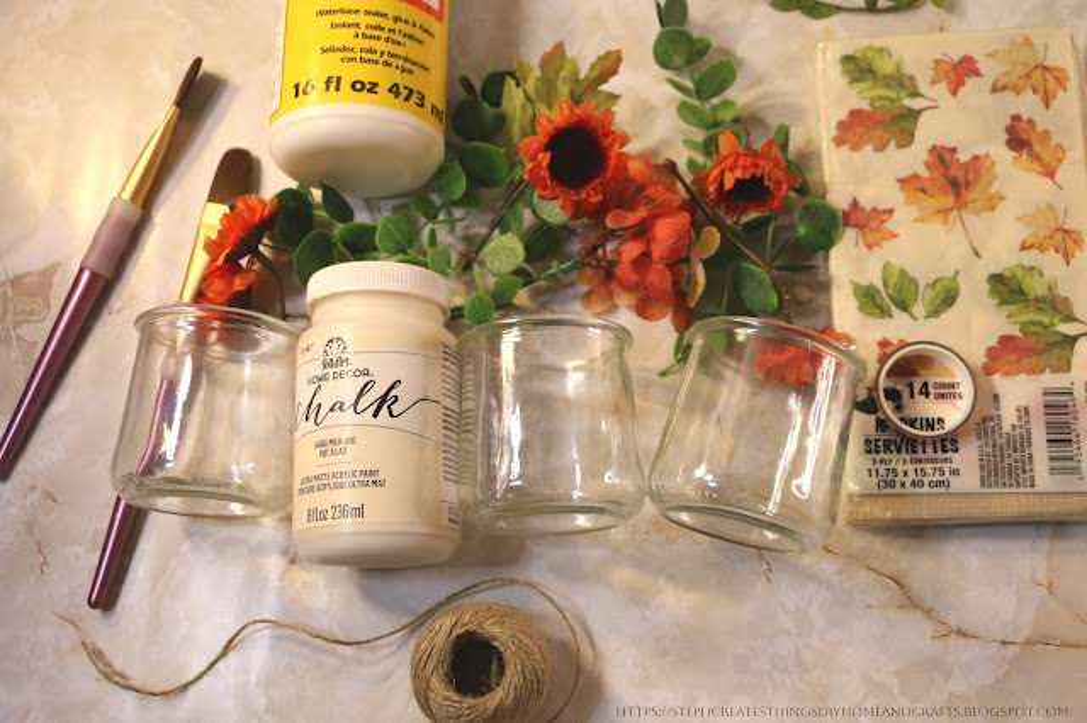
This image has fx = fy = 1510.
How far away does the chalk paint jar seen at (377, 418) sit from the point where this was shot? 0.535 metres
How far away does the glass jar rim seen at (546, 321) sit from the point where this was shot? 0.556 metres
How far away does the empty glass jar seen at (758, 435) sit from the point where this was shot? 0.547 metres
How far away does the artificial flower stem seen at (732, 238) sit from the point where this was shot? 0.585 metres
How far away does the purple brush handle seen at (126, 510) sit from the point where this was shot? 0.594 metres
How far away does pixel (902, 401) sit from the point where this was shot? 0.569 metres
